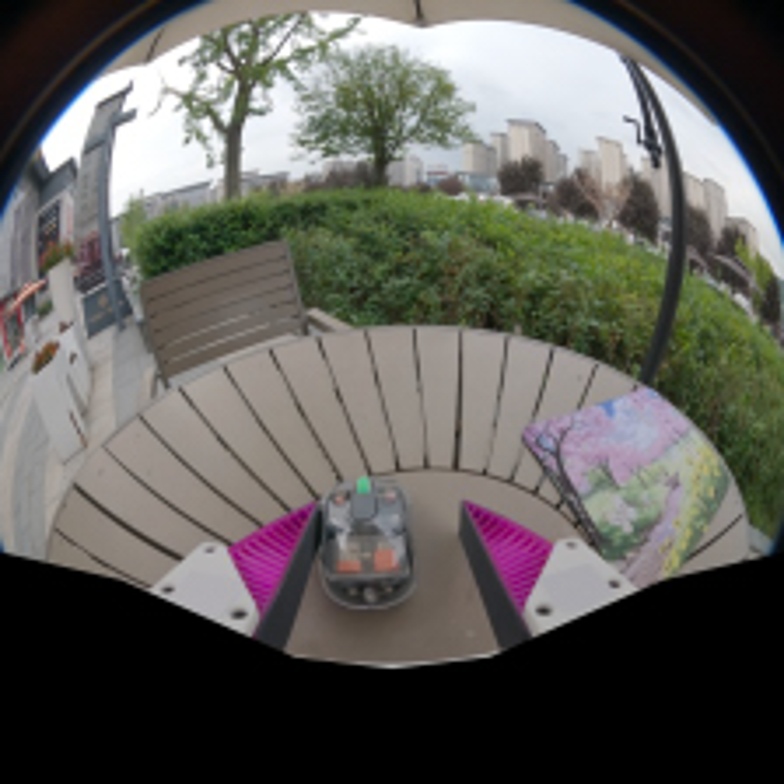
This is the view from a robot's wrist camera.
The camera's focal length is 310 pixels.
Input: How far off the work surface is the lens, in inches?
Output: 7.8
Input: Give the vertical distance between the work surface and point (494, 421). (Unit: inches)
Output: 0.0
